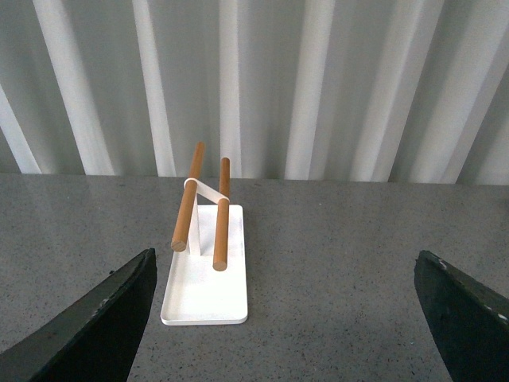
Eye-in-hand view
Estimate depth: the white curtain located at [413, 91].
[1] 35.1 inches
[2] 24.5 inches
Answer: [2] 24.5 inches
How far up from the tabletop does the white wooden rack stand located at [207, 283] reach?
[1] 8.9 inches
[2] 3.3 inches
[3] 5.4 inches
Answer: [3] 5.4 inches
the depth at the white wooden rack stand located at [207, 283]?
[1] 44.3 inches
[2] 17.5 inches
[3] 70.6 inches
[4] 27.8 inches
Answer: [2] 17.5 inches
